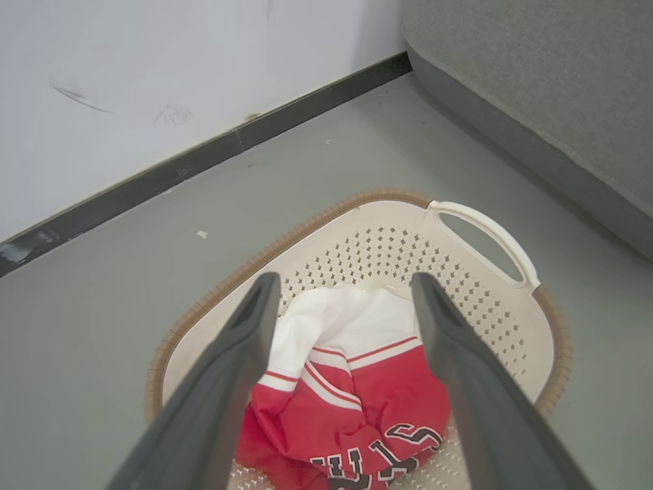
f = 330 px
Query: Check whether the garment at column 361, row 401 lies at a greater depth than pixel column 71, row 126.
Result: No.
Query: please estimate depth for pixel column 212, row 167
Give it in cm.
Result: 55.0 cm.
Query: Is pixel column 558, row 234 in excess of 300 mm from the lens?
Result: Yes.
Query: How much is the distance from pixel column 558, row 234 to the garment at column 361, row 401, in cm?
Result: 35.6 cm.
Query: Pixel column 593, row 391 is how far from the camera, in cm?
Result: 34.3 cm.
